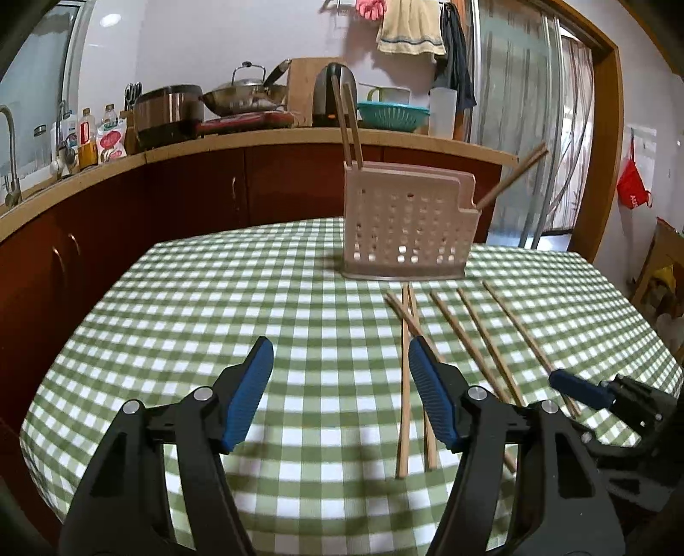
The image puts the surface at (215,287) at a depth of 12.8 inches.
From the viewpoint of this photo, the surface at (564,246) is 65.4 inches away.
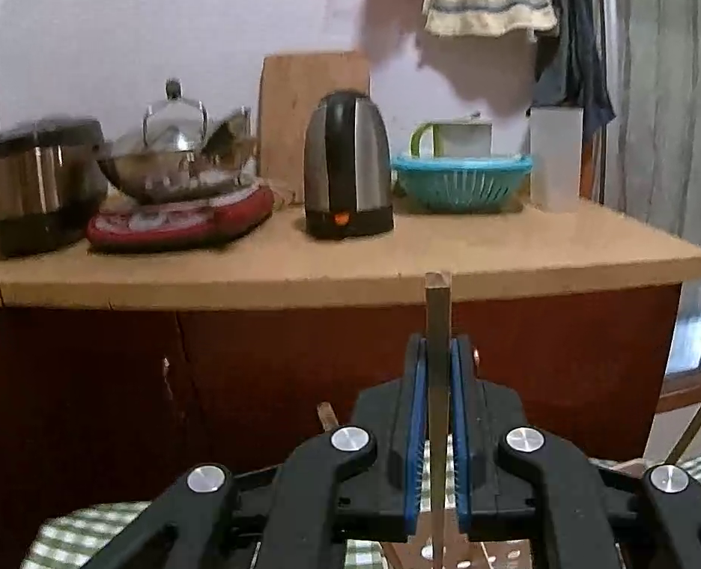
The image puts the surface at (71,424) at a depth of 27.2 inches.
From the viewpoint of this photo, the surface at (100,162) is 28.3 inches away.
